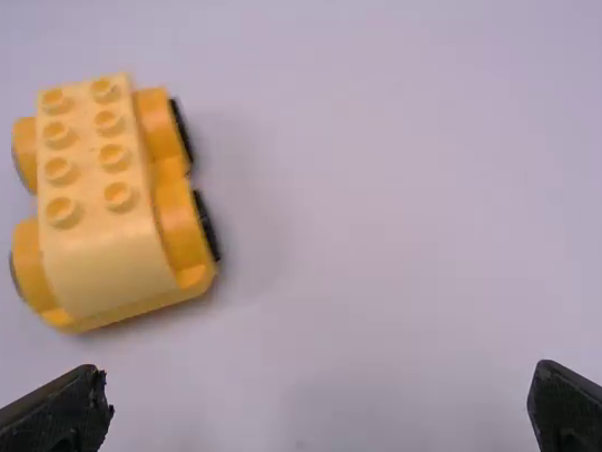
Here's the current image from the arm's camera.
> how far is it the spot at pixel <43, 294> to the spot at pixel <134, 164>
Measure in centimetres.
4.7 cm
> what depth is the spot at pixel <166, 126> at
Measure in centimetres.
16.0 cm
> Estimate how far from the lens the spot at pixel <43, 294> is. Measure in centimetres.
13.1 cm
